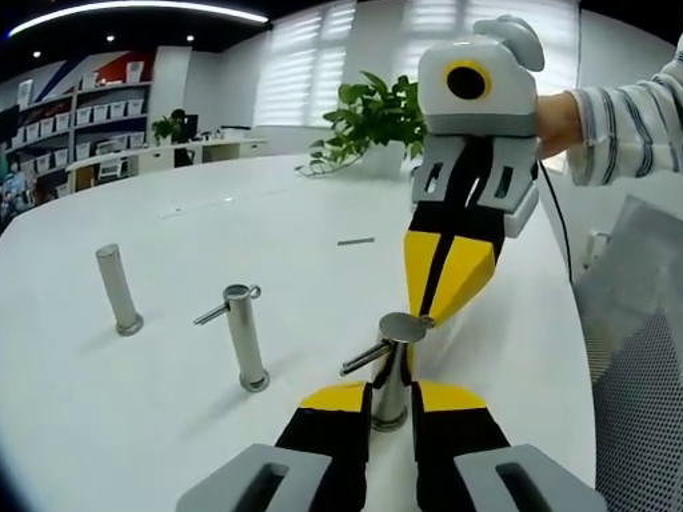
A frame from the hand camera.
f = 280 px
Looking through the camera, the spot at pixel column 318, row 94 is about 305.4 cm away.
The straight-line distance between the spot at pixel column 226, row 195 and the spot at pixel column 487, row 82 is 52.6 cm.
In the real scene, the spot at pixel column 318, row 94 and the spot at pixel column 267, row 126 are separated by 102.0 cm, point to point.
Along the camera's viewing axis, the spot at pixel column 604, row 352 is 17.1 cm out.
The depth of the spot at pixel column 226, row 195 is 53.9 cm.
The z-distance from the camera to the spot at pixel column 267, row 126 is 370.6 cm.
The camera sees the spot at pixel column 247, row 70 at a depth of 379.4 cm.
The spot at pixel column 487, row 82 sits 11.9 cm from the camera.
